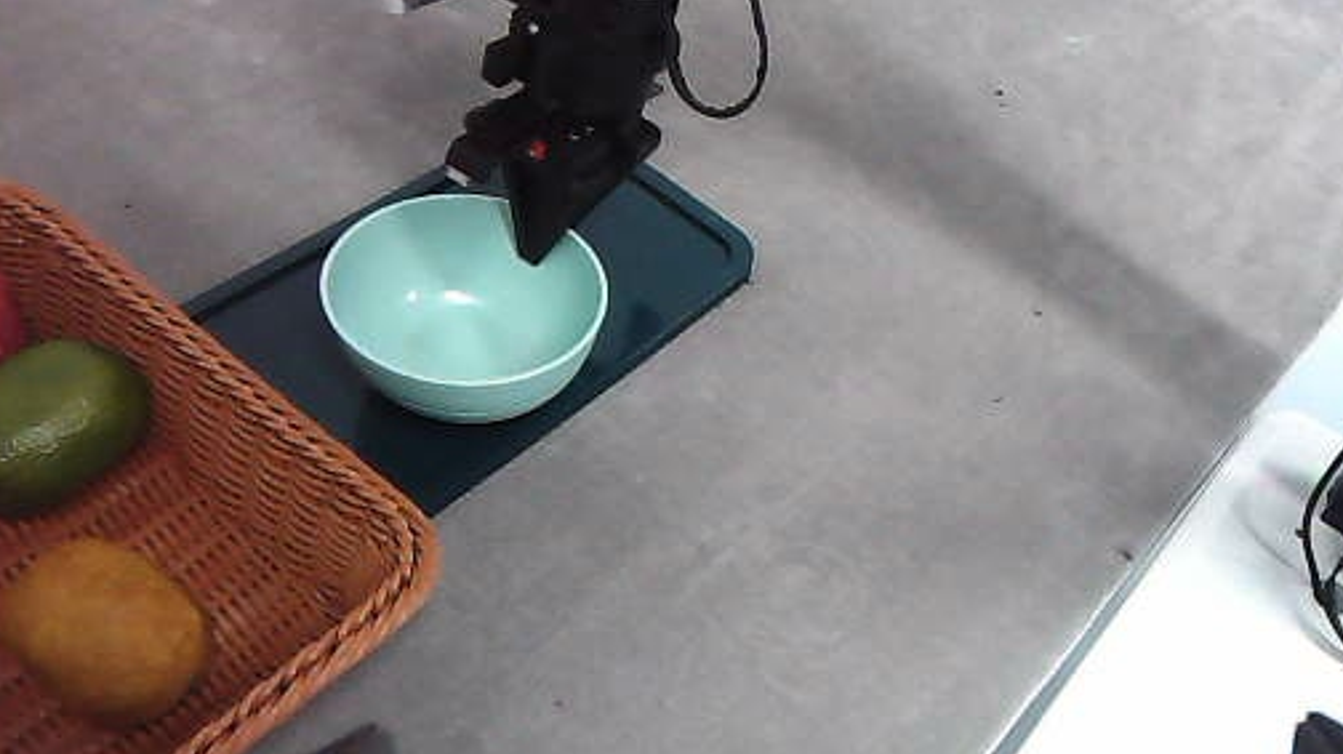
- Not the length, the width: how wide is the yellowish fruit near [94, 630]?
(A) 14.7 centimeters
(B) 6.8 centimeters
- B
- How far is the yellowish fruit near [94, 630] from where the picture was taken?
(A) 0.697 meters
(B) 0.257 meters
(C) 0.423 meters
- C
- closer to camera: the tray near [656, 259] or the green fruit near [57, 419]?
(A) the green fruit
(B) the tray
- A
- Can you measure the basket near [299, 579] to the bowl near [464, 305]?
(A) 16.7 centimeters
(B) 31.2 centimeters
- A
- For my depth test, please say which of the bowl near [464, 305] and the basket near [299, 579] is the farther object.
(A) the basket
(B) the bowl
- B
